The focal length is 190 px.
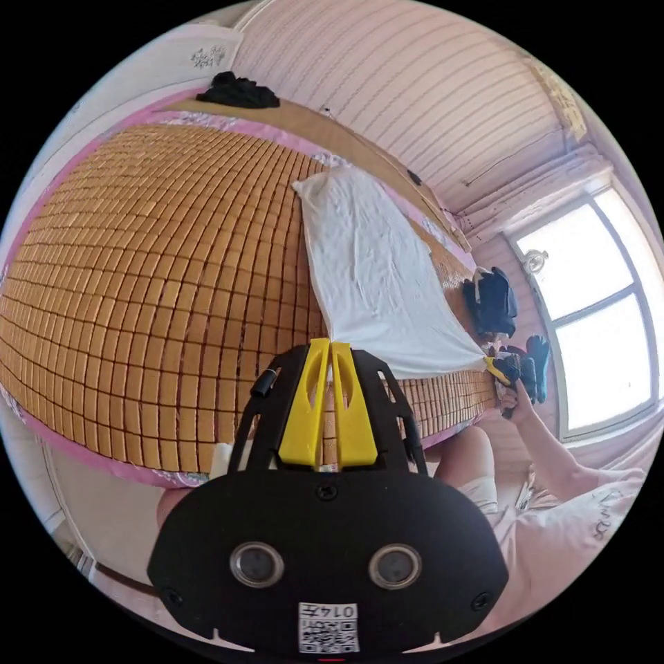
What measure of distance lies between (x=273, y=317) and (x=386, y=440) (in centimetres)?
25.9

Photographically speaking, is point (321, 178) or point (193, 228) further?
point (321, 178)

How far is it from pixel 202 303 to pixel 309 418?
25.5 centimetres

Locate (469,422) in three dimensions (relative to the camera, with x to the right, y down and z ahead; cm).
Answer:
(49.5, 31.3, 58.2)

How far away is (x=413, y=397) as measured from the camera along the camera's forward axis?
411mm

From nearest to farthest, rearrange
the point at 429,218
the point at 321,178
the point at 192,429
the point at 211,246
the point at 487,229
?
the point at 192,429 → the point at 211,246 → the point at 321,178 → the point at 429,218 → the point at 487,229

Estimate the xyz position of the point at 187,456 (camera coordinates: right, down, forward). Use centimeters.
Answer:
(-18.2, 14.4, 17.1)

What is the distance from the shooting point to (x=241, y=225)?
301mm

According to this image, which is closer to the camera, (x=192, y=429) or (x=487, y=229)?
(x=192, y=429)

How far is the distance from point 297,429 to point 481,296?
96.8 cm

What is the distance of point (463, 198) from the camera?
142.4 centimetres

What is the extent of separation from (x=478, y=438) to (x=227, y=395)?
29.81 inches

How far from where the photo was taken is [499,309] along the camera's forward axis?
641 mm

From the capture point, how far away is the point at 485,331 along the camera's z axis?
2.459 ft

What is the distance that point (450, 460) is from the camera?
1.657 feet

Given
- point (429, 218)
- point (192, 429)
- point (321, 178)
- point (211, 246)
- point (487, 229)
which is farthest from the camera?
point (487, 229)

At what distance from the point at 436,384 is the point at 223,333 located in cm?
50.5

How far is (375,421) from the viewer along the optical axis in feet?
0.23

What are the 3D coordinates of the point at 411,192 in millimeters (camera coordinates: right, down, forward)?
(483, -928, 984)

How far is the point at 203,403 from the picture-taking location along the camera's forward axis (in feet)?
0.67

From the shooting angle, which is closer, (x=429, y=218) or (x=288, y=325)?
(x=288, y=325)

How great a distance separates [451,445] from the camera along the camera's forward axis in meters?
0.57

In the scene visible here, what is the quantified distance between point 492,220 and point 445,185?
1.904ft
